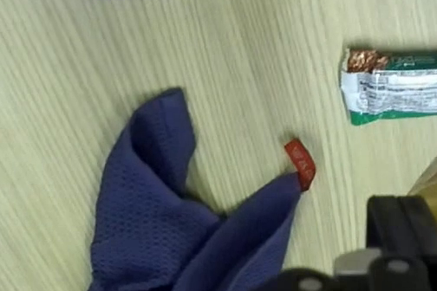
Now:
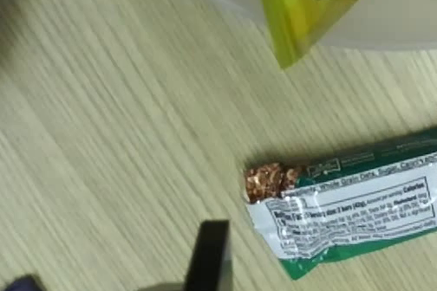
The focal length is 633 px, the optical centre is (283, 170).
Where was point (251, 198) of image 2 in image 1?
[349, 69]
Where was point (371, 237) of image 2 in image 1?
[416, 109]
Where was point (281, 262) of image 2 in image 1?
[349, 112]
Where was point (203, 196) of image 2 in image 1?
[314, 59]
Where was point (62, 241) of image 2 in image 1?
[211, 69]
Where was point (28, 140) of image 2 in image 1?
out of view
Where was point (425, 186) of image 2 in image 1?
out of view
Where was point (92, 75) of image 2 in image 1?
out of view
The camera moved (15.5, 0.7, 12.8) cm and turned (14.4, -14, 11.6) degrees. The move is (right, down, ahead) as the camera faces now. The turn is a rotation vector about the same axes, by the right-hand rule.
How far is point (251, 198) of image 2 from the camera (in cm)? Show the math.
Same point in image 1: (349, 69)
Lens distortion: small
With the camera's turn undone = (349, 69) rotated by (-14.4, 14, -11.6) degrees = (504, 200)
Disparity in x = 504 - 251 = 253 px
Pixels from centre = 504 - 283 = 221 px
Depth = (focal length * move right - pixels from centre * move ahead) / disparity = (633 * 15.5 - 221 * 12.8) / 253 = (9811.5 - 2828.8) / 253 = 6982.7 / 253 = 27.6 cm
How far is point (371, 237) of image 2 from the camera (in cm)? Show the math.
Same point in image 1: (416, 109)
Lens distortion: small
With the camera's turn undone = (416, 109) rotated by (-14.4, 14, -11.6) degrees = (590, 226)
Disparity in x = 590 - 371 = 219 px
Pixels from centre = 590 - 283 = 307 px
Depth = (focal length * move right - pixels from centre * move ahead) / disparity = (633 * 15.5 - 307 * 12.8) / 219 = (9811.5 - 3929.6) / 219 = 5881.9 / 219 = 26.9 cm
